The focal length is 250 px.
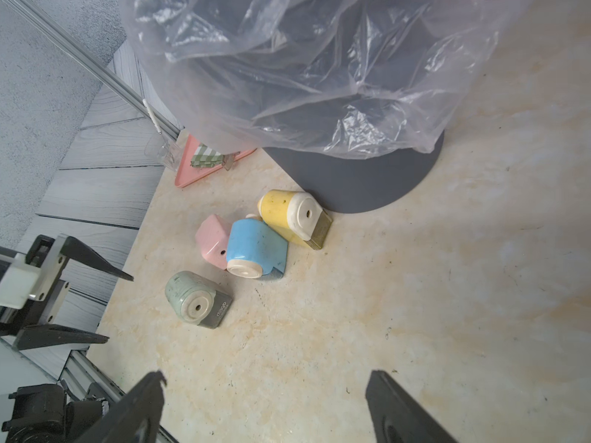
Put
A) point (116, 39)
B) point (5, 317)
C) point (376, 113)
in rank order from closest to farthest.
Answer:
point (376, 113), point (5, 317), point (116, 39)

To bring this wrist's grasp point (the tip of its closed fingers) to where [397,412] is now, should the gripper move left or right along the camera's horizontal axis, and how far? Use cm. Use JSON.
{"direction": "right", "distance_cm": 4.0}

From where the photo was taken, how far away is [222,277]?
42.4 cm

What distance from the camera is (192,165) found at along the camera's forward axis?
63.2 centimetres

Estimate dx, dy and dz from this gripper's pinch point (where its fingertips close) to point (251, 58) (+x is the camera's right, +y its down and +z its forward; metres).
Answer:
(-0.012, -0.132, 0.035)

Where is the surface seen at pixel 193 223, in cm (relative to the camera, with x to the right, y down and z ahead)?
(-23.4, 0.7, 54.1)

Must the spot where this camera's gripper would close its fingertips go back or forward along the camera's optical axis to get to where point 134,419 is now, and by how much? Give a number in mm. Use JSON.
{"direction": "back", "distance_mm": 26}

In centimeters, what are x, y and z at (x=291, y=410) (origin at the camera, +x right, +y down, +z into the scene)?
(-0.5, 20.3, 27.5)

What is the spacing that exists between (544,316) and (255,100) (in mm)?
266

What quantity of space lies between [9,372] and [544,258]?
0.983 m

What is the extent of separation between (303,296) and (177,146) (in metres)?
0.583

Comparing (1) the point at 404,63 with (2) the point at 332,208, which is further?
(2) the point at 332,208

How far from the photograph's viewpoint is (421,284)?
0.267 meters

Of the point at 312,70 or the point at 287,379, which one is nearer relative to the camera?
the point at 312,70

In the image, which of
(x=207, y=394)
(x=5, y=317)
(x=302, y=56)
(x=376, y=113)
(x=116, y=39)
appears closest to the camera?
(x=302, y=56)

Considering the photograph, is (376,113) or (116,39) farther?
(116,39)

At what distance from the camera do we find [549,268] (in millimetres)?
227

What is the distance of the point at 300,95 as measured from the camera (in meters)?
0.142

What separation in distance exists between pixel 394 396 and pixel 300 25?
137 mm

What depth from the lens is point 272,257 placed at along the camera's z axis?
334 millimetres

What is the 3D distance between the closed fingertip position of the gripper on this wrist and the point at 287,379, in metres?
0.236

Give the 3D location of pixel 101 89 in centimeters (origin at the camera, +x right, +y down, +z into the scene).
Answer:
(-57.8, -36.6, 69.5)

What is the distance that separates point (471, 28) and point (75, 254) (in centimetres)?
36.9

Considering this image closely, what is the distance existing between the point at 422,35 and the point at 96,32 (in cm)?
82.6

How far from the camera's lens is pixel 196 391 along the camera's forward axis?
35.1 cm

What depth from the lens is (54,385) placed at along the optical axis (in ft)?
1.197

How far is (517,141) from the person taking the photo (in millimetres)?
281
